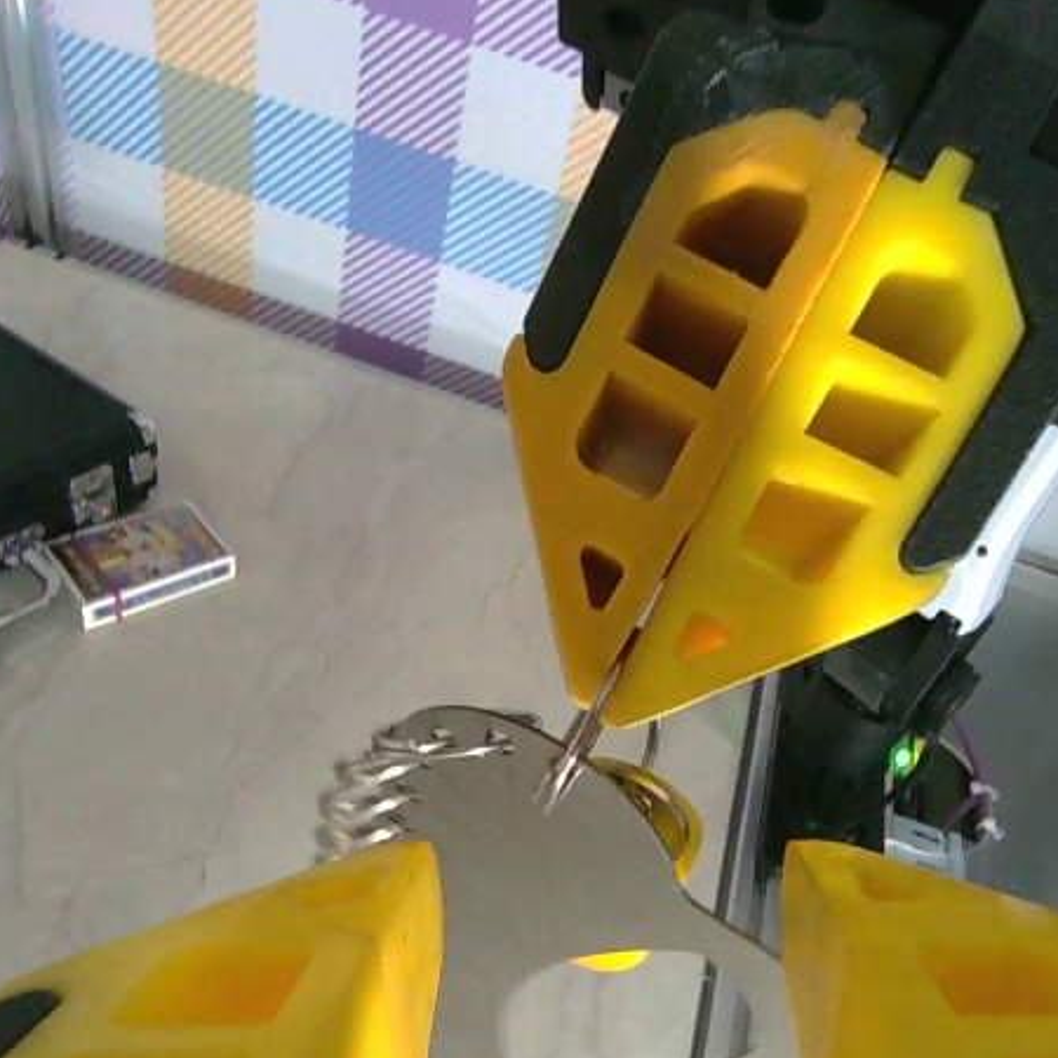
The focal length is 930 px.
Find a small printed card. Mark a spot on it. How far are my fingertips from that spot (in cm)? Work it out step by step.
Where the fingertips would meet: at (610, 893), depth: about 9.3 cm
Small printed card: at (137, 563), depth: about 53.0 cm
Forward = object depth - fingertip depth = 53.0 - 9.3 = 43.7 cm
Right of the fingertips: about -26.9 cm
Down from the fingertips: about -2.4 cm
Straight-line distance = sqrt(forward^2 + right^2 + down^2) = sqrt(43.7^2 + (-26.9)^2 + (-2.4)^2) = 51.4 cm
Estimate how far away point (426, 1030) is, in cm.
8.8
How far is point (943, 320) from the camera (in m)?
0.091
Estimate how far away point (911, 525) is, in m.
0.091
